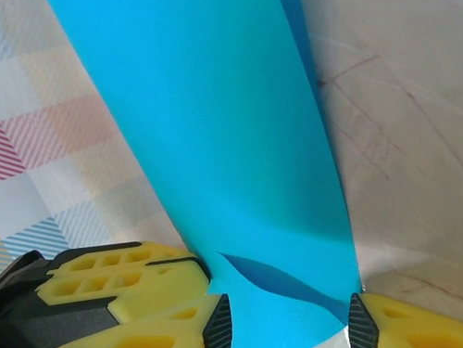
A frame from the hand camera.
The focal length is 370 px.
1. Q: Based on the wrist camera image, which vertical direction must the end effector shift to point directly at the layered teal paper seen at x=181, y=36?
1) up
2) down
1)
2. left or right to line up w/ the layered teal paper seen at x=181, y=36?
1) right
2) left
2)
